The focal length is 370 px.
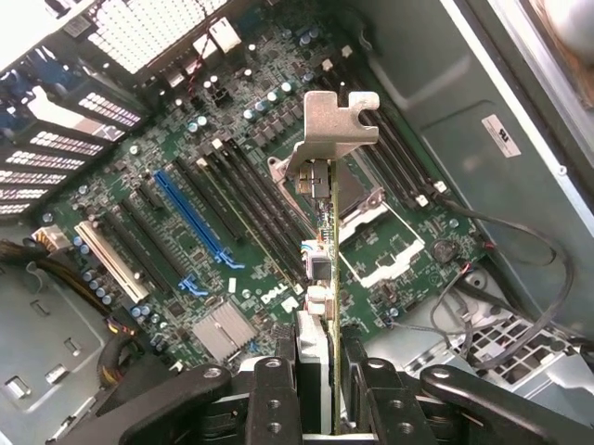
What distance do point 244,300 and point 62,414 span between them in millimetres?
158

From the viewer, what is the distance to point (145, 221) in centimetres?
33.1

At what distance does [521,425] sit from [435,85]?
0.24 m

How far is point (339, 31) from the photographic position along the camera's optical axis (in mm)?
321

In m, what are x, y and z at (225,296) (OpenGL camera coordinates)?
(-0.066, -0.064, -0.340)

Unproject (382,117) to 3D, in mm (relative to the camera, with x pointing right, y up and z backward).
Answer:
(78, 99, -327)

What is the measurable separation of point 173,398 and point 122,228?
0.905 feet

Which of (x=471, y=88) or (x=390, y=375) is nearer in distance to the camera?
(x=390, y=375)

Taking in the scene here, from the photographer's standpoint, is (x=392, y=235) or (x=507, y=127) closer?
(x=507, y=127)

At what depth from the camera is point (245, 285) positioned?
1.115ft

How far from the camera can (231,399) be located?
96 millimetres

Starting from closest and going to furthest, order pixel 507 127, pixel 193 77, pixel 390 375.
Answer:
pixel 390 375 < pixel 507 127 < pixel 193 77

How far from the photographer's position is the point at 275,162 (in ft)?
1.08

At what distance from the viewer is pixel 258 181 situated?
32.8 centimetres

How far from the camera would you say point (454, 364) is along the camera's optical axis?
0.884 ft

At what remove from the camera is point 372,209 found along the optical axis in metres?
0.33

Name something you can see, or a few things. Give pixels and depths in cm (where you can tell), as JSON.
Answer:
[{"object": "bare CPU socket", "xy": [352, 191], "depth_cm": 33.3}, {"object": "motherboard", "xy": [260, 278], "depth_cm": 34.0}, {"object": "gpu", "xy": [327, 278]}]

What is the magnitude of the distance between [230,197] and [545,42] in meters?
0.33
